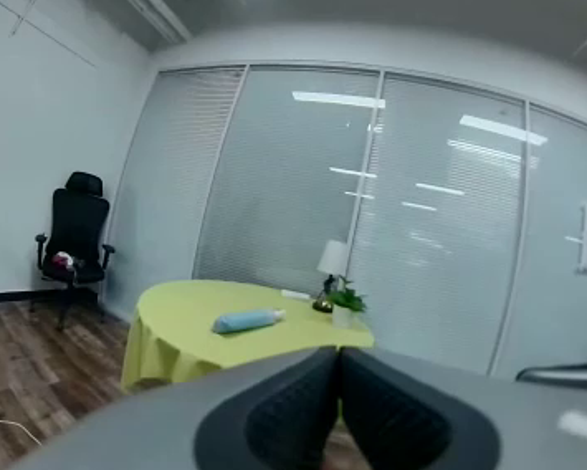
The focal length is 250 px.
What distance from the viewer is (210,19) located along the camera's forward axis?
6.551ft

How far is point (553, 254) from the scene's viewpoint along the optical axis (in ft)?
3.70

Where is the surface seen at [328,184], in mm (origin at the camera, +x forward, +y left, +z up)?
(1580, -222, 328)

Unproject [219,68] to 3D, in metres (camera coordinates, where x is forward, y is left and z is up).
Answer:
(1.909, 0.683, 1.428)

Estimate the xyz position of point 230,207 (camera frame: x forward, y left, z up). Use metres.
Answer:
(1.772, 0.450, 0.192)

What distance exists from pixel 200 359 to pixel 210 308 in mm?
379

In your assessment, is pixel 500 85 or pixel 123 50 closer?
pixel 500 85

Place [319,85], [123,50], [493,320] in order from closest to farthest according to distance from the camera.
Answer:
[493,320] < [319,85] < [123,50]

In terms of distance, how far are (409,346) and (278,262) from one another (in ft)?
3.27

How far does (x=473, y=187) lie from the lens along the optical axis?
1.32 m

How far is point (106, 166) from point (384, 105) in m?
2.46

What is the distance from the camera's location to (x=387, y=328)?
4.691ft

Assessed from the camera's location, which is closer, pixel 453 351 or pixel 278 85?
pixel 453 351

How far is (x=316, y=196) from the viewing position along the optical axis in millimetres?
1598

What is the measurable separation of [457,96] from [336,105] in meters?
0.87

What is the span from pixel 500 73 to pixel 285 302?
2.19 metres

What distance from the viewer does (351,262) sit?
4.971 ft

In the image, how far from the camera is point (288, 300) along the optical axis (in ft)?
4.47

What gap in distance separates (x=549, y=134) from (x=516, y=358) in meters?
1.60

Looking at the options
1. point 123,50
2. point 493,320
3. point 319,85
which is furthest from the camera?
point 123,50

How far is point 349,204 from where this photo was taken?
1532mm

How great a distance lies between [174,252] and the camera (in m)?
1.90

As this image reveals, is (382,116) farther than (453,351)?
Yes
